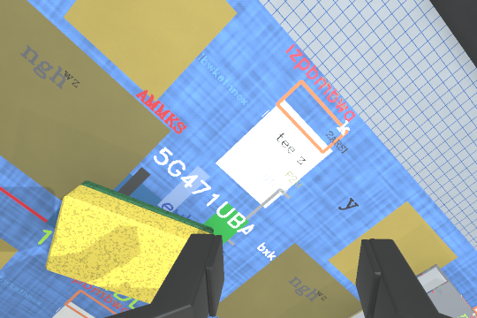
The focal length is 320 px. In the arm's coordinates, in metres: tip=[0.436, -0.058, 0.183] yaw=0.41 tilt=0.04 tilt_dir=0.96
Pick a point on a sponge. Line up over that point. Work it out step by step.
Sponge: at (117, 241)
Spot straight below the gripper: (281, 147)
Gap right in the picture: about -0.103 m
Gap up in the picture: about -0.056 m
Picture right, in the arm's axes = (cos(yaw), sin(yaw)) = (cos(0.41), sin(0.41)) = (0.917, 0.399)
Picture up, in the arm's axes = (-sin(yaw), cos(yaw)) = (-0.399, 0.917)
Move = gap right * picture right + gap up * picture up = -0.103 * (0.917, 0.399) + (-0.056) * (-0.399, 0.917) = (-0.072, -0.092) m
Goal = tip + move = (0.436, -0.058) + (-0.072, -0.092) = (0.364, -0.150) m
Distance to move = sqrt((-0.072)^2 + (-0.092)^2) = 0.117 m
Lined up already (within 0.02 m)? 0.117 >= 0.02, so no
